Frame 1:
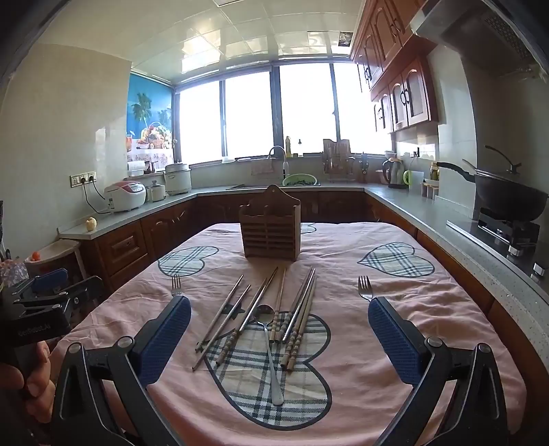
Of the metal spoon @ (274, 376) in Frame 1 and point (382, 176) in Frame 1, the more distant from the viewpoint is point (382, 176) in Frame 1.
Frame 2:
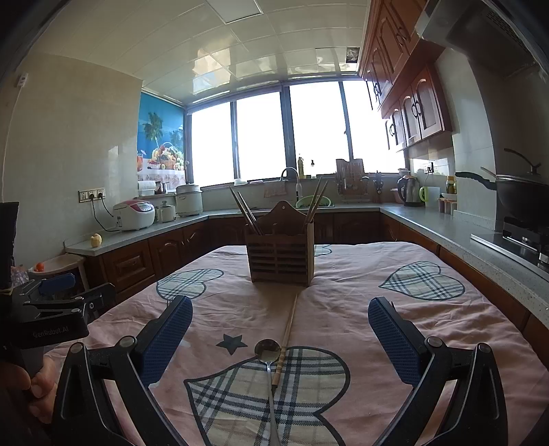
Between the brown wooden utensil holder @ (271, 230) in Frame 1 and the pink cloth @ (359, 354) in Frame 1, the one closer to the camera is the pink cloth.
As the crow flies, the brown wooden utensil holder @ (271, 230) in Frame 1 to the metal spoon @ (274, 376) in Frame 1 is 33.4 cm.
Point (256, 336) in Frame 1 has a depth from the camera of 27.3 cm.
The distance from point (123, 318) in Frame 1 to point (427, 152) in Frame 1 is 182.2 cm.
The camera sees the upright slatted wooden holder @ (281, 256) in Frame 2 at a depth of 43.1 cm.
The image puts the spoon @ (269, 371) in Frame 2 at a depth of 20.7 cm.
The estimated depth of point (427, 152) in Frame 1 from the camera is 118.8 cm.
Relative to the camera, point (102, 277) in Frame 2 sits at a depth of 73.8 cm.
